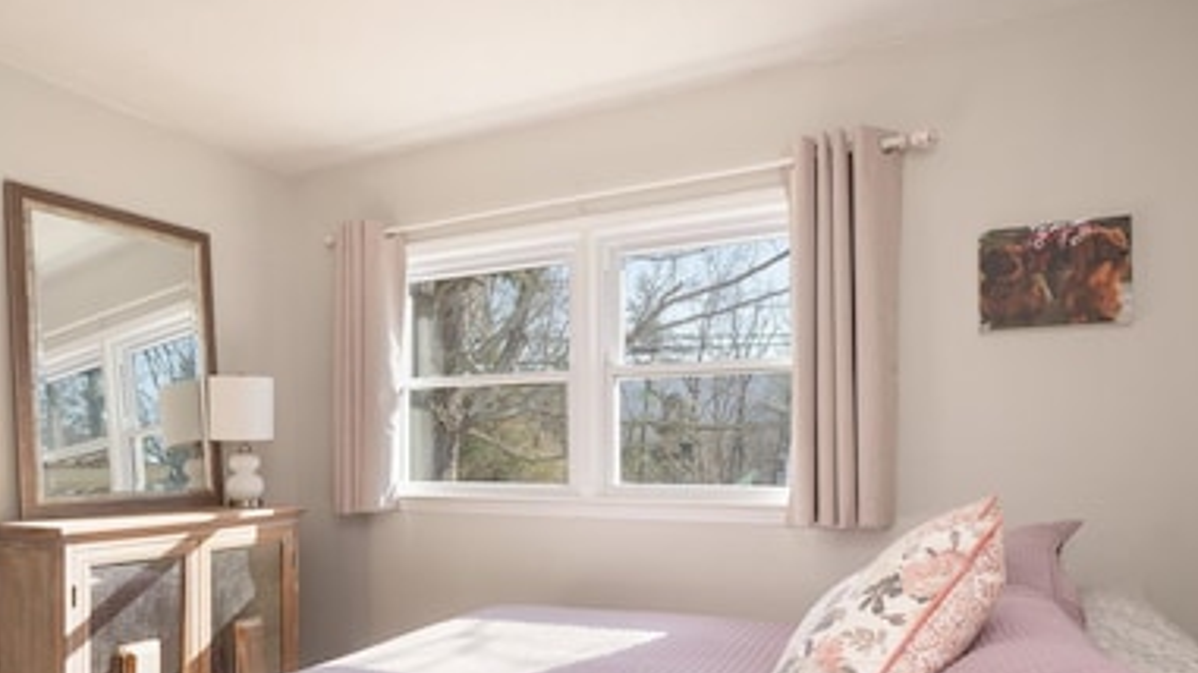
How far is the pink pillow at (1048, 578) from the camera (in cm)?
181.0
